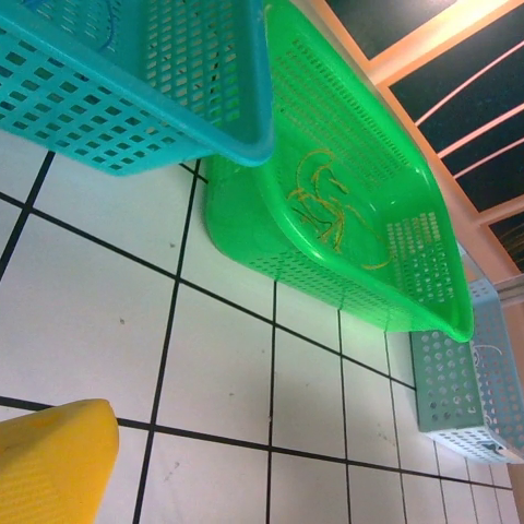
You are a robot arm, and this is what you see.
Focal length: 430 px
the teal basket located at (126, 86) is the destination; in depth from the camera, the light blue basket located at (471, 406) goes closer
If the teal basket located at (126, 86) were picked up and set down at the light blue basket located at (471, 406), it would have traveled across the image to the right.
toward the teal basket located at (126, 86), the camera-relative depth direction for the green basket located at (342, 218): closer
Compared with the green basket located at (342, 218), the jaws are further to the left in the image.
